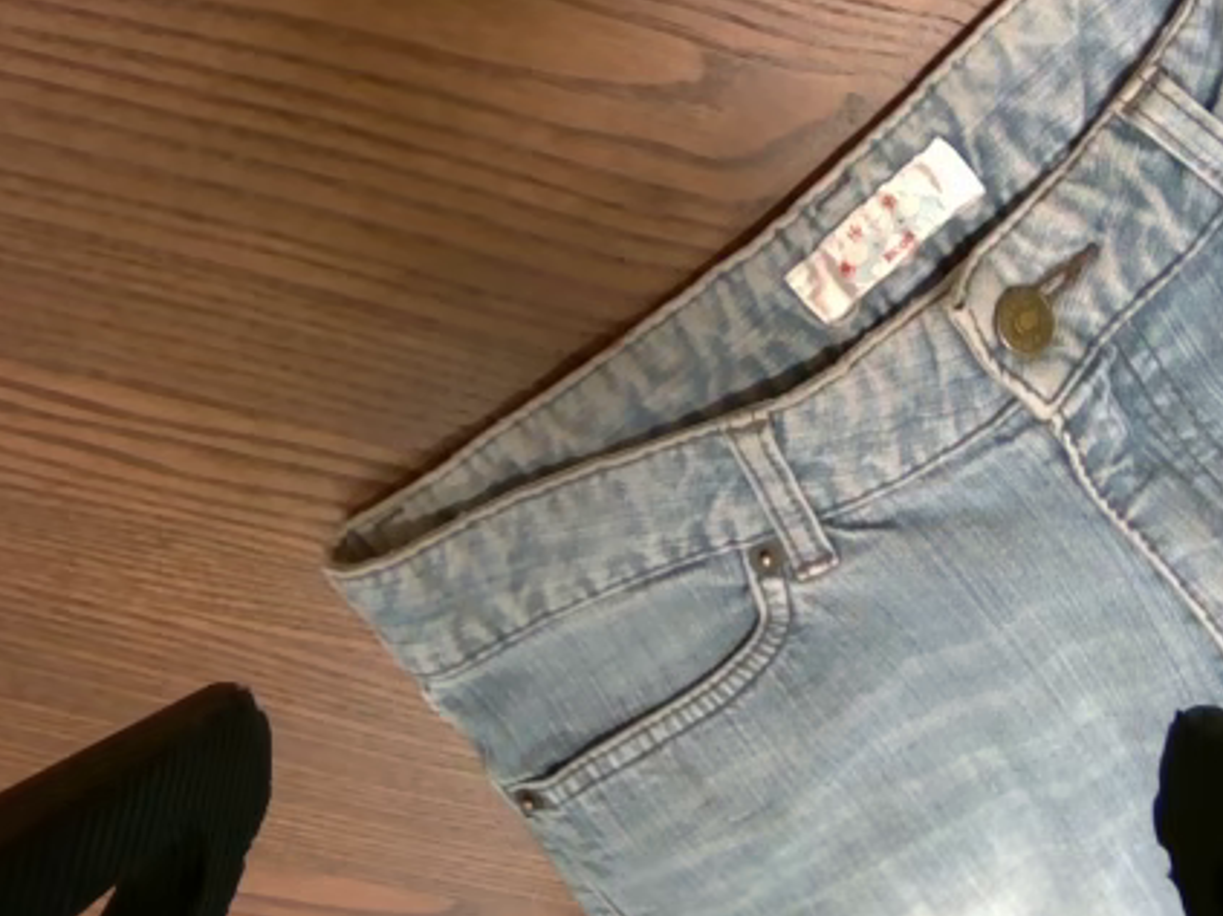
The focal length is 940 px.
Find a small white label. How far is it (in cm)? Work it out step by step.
Location: (932, 189)
Edges: (804, 303), (965, 161)
Span in pixels = √((965 - 804)² + (303 - 161)²) = 215 px
Real span ≈ 5.3 cm
Distance = focal length · real span / span in pixels = 940 · 5.3 / 215 = 23.2 cm
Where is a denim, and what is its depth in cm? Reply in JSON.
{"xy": [816, 596], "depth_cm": 27.8}
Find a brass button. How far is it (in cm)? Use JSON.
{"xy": [1022, 313], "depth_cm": 24.7}
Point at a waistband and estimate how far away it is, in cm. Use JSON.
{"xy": [1126, 96], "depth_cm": 22.9}
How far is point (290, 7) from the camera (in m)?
0.216
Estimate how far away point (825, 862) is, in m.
0.315
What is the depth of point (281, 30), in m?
0.218
